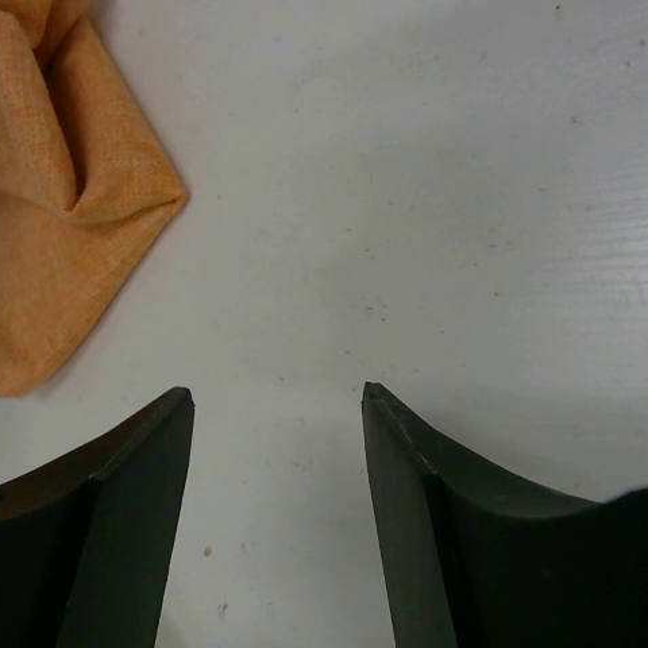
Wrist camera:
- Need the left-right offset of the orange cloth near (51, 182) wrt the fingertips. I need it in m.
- left by 0.116 m
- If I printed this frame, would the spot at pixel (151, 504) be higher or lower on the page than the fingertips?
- lower
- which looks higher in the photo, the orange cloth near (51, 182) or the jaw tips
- the orange cloth near (51, 182)
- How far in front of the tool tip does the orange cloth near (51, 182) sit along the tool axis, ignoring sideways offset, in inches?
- 5.7 in
